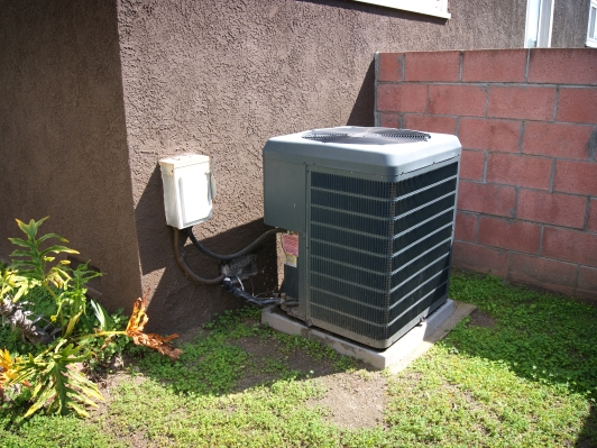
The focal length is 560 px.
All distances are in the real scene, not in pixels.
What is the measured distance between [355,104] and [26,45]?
2348 millimetres

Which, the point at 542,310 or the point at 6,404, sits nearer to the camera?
the point at 6,404

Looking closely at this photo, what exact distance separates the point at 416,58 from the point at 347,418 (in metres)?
2.82

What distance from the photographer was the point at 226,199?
3.52 meters

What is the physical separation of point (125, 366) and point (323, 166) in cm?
156

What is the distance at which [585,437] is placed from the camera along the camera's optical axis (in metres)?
2.56

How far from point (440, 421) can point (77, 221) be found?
2456 millimetres

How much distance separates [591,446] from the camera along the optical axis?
8.23 feet

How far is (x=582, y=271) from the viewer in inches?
154

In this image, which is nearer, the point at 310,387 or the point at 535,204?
the point at 310,387

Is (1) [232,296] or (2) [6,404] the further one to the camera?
(1) [232,296]

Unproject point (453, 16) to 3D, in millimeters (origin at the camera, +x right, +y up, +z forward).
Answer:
(1546, 2067, 5637)

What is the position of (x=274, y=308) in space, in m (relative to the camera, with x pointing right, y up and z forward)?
(-0.16, -0.54, 3.62)

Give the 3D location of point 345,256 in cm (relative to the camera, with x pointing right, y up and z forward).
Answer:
(25, -18, 305)

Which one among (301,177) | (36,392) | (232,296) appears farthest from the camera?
(232,296)

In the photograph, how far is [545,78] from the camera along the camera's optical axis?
3787 mm

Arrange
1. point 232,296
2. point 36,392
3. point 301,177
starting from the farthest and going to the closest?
point 232,296 > point 301,177 > point 36,392

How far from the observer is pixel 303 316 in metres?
3.38

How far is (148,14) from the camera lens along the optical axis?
2.94 metres

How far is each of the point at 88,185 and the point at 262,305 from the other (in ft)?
4.36

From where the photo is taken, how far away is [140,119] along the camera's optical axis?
118 inches

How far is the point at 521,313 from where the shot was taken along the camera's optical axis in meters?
3.73

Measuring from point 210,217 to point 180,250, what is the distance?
27 cm
